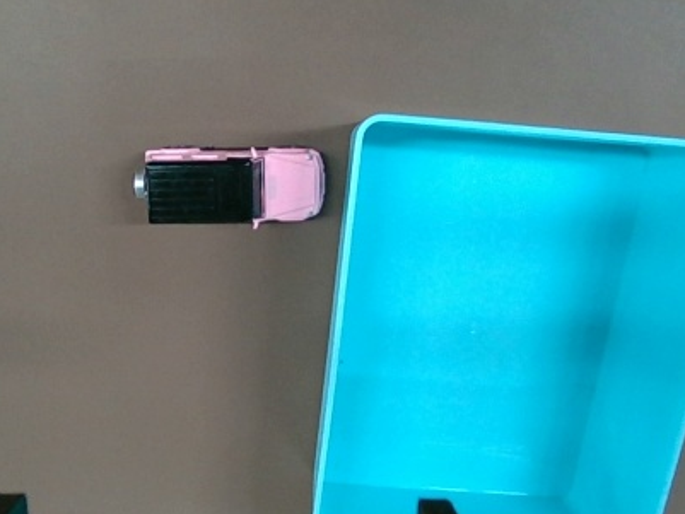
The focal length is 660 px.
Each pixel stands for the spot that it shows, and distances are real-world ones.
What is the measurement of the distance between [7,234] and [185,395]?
0.185 meters

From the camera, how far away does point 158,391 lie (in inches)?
20.35

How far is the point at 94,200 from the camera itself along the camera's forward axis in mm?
475

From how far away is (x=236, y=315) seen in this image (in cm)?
50.8

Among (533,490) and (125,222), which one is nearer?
(125,222)

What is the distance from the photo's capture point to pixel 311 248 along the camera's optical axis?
1.644 feet

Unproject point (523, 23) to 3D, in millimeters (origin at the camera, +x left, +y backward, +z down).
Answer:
(-124, -474, -162)

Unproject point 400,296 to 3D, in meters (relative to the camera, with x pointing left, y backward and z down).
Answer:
(-0.043, -0.516, 0.030)

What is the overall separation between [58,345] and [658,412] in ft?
1.429

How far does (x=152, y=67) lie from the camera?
457 mm

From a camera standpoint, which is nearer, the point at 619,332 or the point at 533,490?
the point at 619,332

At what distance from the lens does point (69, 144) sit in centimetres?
46.3

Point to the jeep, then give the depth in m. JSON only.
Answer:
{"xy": [231, 186], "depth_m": 0.446}

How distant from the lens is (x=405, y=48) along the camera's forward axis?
47.1cm

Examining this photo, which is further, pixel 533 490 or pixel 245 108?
pixel 533 490

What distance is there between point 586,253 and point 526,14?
0.180 m

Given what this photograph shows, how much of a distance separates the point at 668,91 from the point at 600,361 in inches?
8.11

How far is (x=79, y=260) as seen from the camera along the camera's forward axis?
0.484 m
